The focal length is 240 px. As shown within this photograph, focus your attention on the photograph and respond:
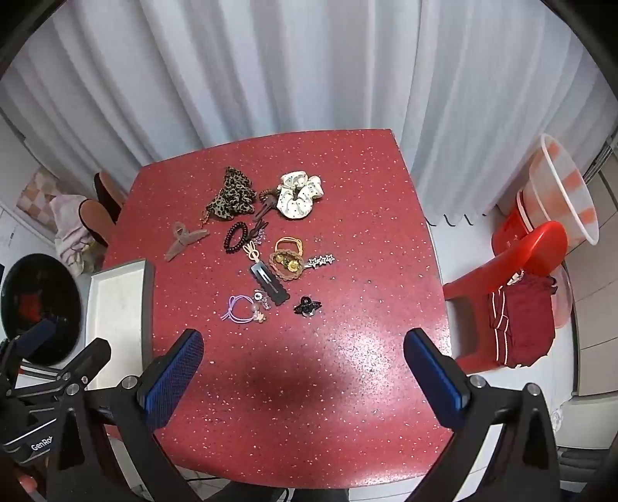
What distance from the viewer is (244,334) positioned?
363mm

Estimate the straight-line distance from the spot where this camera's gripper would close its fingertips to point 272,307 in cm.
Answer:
25.4

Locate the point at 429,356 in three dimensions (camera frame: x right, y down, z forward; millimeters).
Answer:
(51, 37, 81)

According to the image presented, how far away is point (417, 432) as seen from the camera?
0.882 feet

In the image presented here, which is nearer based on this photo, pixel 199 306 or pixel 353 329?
pixel 353 329

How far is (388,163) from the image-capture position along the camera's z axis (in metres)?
0.48

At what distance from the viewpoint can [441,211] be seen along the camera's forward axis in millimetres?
921

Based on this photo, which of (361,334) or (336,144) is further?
(336,144)

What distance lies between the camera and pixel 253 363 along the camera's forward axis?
343 millimetres

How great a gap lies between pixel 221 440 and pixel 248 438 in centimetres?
4.9

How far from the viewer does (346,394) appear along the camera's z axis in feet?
1.02

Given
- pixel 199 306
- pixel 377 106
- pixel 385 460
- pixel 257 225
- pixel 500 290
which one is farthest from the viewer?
pixel 500 290

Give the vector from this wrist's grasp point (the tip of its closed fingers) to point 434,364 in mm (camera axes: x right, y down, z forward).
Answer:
(50, 3, -53)

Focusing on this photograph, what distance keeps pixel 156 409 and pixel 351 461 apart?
343 mm

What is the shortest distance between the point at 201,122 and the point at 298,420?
0.74 metres

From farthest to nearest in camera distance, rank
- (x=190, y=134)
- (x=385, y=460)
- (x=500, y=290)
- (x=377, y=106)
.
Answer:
(x=190, y=134) → (x=500, y=290) → (x=377, y=106) → (x=385, y=460)

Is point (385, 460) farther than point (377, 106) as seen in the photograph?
No

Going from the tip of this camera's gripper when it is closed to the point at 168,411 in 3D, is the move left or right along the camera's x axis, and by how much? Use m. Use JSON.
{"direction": "left", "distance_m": 0.053}

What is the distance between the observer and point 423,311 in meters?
0.35

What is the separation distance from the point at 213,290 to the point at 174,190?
31.3cm

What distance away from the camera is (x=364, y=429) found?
28.4cm

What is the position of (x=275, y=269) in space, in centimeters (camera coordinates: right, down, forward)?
(-4.5, 0.9, 39.4)

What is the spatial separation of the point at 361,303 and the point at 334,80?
0.53 meters

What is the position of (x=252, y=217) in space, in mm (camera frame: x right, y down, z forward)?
(-98, -91, 452)

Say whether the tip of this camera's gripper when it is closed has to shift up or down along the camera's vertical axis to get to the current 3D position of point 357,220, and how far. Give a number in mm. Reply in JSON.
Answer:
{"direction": "up", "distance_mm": 116}

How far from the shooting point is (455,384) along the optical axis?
2.47 inches

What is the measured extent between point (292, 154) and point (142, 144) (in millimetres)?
559
